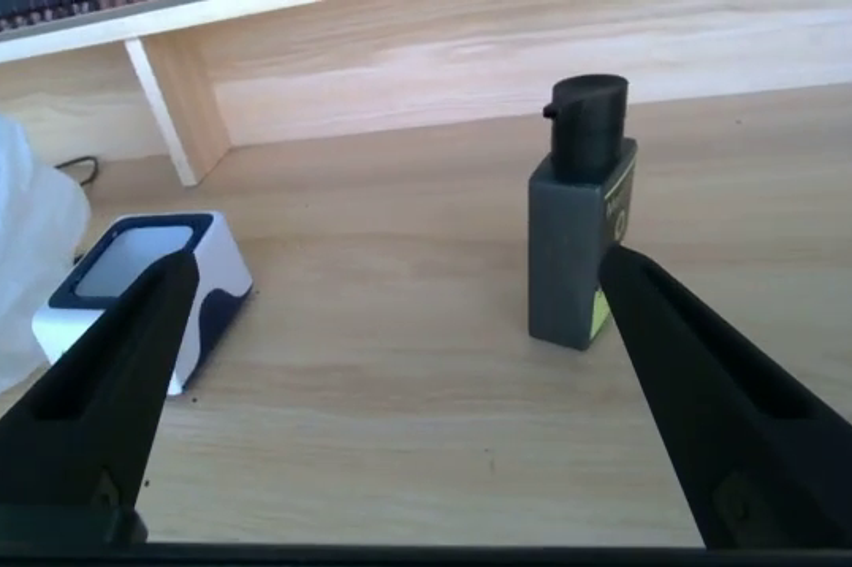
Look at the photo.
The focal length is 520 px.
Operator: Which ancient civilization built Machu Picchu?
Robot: The Inca
Operator: Compute the depth of the bottle seen at (580,214) in camera coordinates.
Robot: Its depth is about 231 millimetres.
Operator: How long is the bottle seen at (580,214) please?
Robot: That's around 132 millimetres.
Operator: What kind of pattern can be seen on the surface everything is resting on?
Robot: It has a pale wood grain with soft streaks running across it.
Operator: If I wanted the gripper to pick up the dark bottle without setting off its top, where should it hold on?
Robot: Around the body, below the pump
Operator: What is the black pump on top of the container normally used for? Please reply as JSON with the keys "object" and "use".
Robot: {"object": "black pump", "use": "dispensing liquid from the container"}
